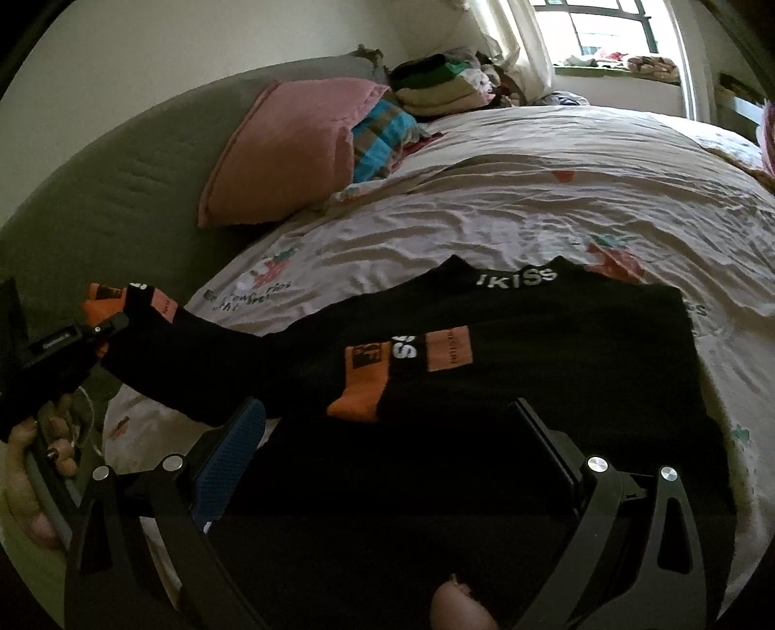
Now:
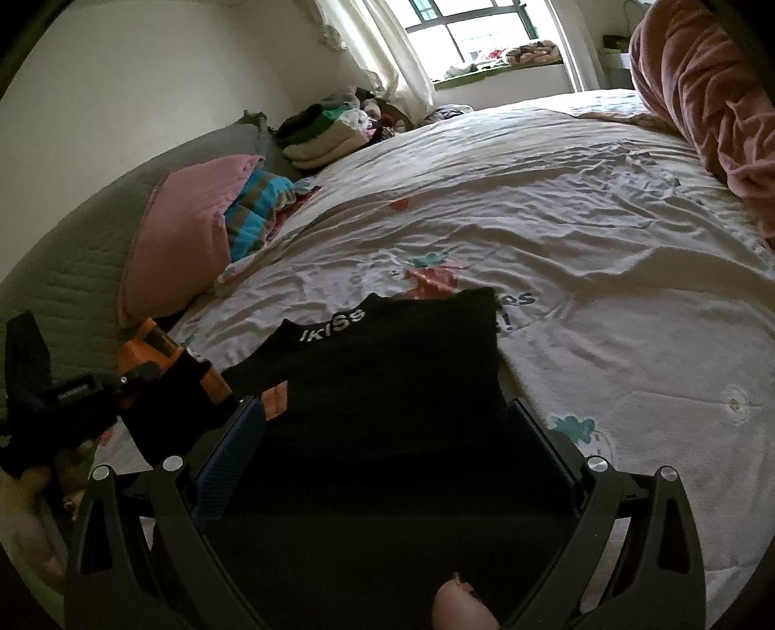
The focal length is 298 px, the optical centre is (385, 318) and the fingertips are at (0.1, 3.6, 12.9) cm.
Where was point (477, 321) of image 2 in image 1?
[678, 318]
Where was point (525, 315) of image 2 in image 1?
[702, 324]
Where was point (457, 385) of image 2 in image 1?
[671, 375]
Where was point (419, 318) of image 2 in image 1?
[623, 297]
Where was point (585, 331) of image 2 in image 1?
[741, 355]
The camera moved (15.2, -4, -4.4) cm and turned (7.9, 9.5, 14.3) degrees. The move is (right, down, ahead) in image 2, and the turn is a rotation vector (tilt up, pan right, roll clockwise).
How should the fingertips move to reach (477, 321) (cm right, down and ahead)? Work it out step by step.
Same point in image 1: (678, 318)
Lens distortion: too large to triangulate
Estimated depth ≈ 26.3 cm
Right of the camera ≈ 8.5 cm
Down from the camera ≈ 0.3 cm
Offset = (right, down, depth) − fingertips = (8.5, 0.3, 26.3) − (0.1, 3.6, 12.9) = (8.4, -3.3, 13.4) cm
If I closed now, would that point be between the fingertips? no
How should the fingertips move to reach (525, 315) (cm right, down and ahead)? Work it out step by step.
Same point in image 1: (702, 324)
Lens distortion: too large to triangulate
Estimated depth ≈ 26.2 cm
Right of the camera ≈ 13.4 cm
Down from the camera ≈ -0.3 cm
Offset = (right, down, depth) − fingertips = (13.4, -0.3, 26.2) − (0.1, 3.6, 12.9) = (13.3, -3.9, 13.3) cm
If I closed now, would that point be between the fingertips? no
